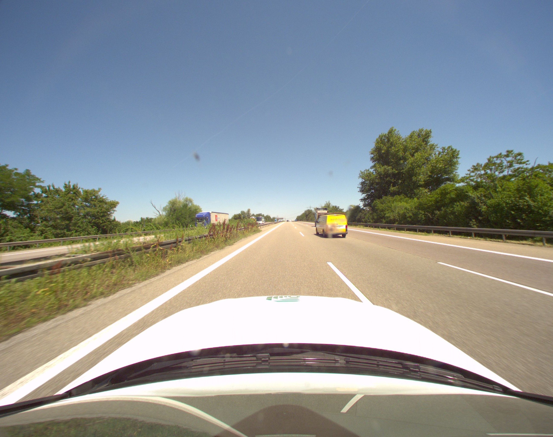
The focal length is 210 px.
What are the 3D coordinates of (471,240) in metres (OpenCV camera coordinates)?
(12.54, 1.51, 13.59)

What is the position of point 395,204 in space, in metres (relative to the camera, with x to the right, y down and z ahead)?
(16.72, -1.82, 30.19)

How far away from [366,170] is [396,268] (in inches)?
1708

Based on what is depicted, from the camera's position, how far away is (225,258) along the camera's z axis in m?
8.28

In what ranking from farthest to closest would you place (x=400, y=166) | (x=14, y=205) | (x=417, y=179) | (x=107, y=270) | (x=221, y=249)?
(x=400, y=166), (x=417, y=179), (x=14, y=205), (x=221, y=249), (x=107, y=270)

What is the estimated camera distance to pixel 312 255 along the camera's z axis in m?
8.64

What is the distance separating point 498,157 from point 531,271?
17009 mm

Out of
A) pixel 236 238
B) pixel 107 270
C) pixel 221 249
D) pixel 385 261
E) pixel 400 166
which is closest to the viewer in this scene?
pixel 107 270

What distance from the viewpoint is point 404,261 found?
7219 millimetres

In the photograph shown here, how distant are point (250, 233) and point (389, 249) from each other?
14.5 m

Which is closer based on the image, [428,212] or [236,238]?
[236,238]

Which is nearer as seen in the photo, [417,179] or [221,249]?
[221,249]

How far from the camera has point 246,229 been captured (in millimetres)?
21067

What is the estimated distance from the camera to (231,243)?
13245 mm

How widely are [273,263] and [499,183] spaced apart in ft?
68.9

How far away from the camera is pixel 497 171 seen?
18.2 m

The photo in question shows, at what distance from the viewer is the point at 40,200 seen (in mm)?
25446

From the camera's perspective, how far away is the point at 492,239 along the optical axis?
13.9m

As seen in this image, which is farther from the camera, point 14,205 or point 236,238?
point 14,205

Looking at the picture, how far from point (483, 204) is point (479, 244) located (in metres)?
7.50

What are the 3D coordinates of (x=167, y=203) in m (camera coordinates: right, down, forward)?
(-31.08, -3.81, 56.84)

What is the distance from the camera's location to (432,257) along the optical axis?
8064 millimetres

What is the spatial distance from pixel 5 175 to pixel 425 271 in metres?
37.8
